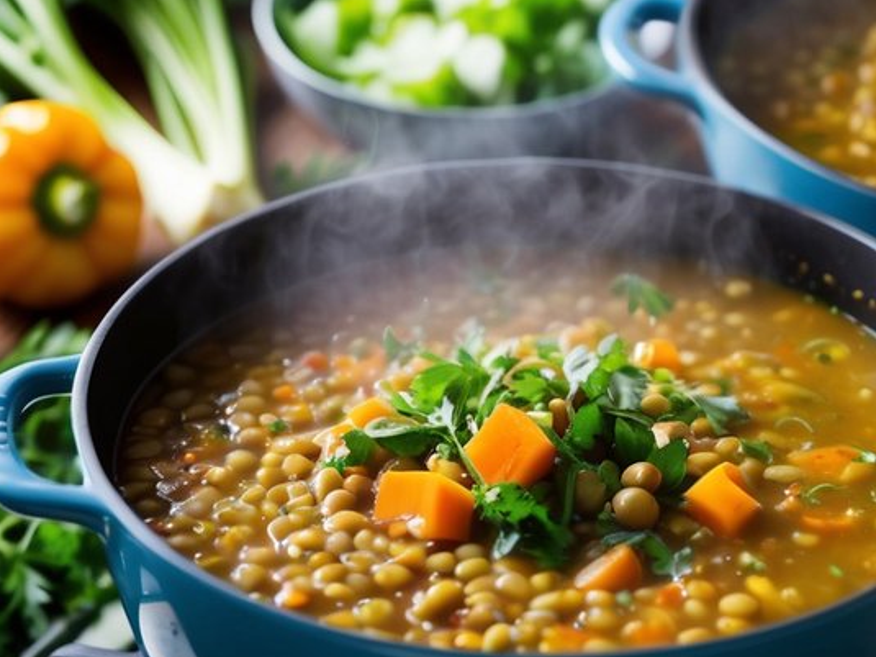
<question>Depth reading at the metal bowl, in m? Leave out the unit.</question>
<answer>1.40</answer>
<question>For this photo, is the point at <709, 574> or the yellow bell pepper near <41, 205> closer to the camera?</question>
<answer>point at <709, 574></answer>
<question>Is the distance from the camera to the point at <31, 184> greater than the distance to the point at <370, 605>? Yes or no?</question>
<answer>Yes.</answer>
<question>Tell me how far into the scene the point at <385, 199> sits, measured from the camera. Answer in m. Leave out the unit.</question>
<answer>1.16</answer>
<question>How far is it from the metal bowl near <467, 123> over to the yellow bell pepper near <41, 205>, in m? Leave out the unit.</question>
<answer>0.18</answer>
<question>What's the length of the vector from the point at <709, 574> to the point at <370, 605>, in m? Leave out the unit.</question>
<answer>0.10</answer>
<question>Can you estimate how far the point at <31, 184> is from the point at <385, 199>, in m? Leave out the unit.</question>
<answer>0.22</answer>
